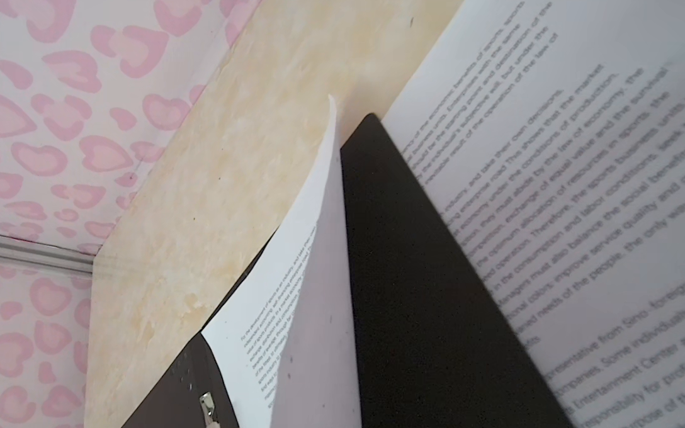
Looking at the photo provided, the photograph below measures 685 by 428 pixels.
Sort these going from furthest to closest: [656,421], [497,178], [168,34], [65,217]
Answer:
[65,217]
[168,34]
[497,178]
[656,421]

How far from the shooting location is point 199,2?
0.449 metres

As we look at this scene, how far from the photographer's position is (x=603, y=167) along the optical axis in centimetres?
18.4

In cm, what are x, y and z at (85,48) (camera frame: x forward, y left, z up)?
(45.1, 28.6, 17.1)

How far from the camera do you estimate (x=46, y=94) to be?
0.478 meters

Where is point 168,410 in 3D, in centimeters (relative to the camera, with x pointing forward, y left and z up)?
(37.7, 17.3, -18.3)

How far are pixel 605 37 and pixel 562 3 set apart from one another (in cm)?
2.7

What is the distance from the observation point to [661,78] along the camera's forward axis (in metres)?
0.180

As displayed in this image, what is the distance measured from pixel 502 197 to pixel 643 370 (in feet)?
0.263

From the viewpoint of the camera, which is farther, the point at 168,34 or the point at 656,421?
the point at 168,34

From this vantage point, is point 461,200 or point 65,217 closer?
point 461,200

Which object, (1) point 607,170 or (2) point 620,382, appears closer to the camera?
(2) point 620,382

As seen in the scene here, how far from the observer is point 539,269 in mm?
187

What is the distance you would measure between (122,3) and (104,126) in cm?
16.8

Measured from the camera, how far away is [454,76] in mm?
242

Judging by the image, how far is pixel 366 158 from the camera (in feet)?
0.890

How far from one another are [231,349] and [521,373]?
221mm

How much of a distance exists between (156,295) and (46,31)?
28.9 cm

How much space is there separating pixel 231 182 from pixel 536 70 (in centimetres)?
25.9

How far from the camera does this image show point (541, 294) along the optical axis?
0.184 metres

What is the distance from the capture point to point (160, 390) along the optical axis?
397mm

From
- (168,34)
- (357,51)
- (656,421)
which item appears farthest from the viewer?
(168,34)

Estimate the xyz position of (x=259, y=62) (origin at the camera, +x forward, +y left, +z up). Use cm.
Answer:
(40.3, 8.0, 12.7)
